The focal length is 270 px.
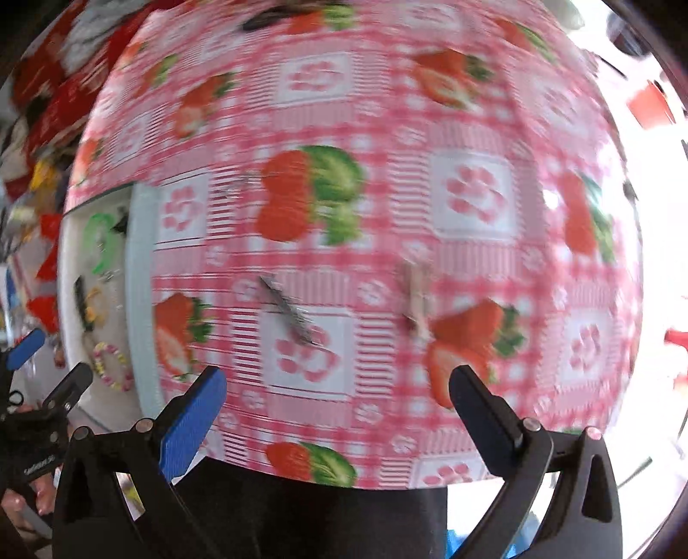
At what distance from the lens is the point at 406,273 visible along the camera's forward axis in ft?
0.589

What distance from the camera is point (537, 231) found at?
160 millimetres

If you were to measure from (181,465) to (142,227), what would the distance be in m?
0.223

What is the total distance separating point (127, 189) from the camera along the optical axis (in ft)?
0.642

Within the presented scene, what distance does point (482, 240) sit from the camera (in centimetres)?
16.9

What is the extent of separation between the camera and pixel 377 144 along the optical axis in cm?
17.8

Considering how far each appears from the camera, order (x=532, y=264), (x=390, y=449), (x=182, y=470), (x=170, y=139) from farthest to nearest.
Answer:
(x=170, y=139), (x=390, y=449), (x=532, y=264), (x=182, y=470)

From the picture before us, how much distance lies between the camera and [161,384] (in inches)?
8.65

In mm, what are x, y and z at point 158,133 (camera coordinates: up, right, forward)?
(187, -209, 213)

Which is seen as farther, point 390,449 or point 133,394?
point 133,394

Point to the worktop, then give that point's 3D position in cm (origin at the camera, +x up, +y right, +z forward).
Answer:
(473,108), at (15.7, 11.5, 16.1)

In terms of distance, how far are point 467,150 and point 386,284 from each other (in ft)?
0.409

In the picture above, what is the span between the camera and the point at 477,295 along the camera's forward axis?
0.172m

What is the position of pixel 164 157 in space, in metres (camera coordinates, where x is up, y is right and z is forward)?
(0.146, -0.187, 0.212)

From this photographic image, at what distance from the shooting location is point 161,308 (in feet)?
0.714

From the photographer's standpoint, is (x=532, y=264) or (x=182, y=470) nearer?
(x=182, y=470)

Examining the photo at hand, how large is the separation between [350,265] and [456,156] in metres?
0.119

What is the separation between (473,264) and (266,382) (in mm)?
184
